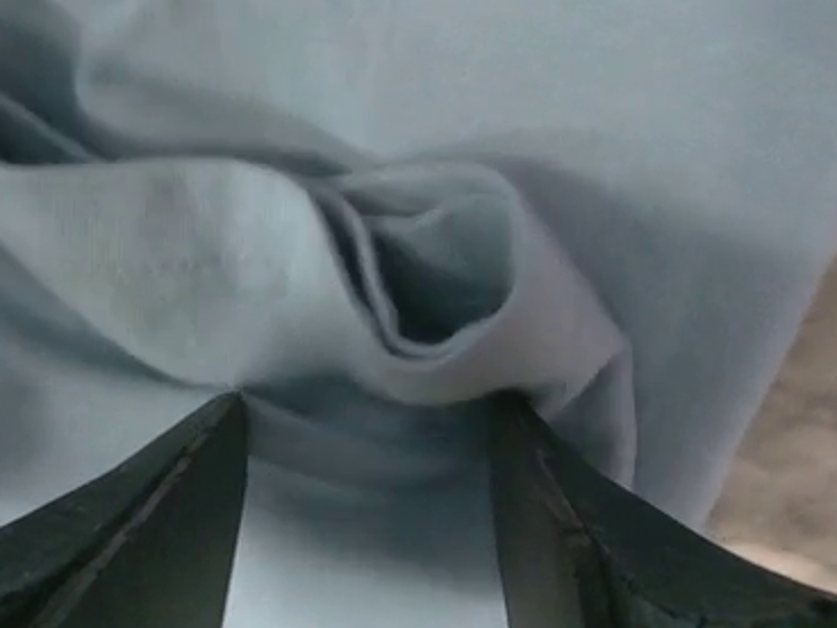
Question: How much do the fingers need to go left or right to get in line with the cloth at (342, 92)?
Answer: Left 0.3 centimetres

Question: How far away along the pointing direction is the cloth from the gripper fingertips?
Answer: 2.5 centimetres

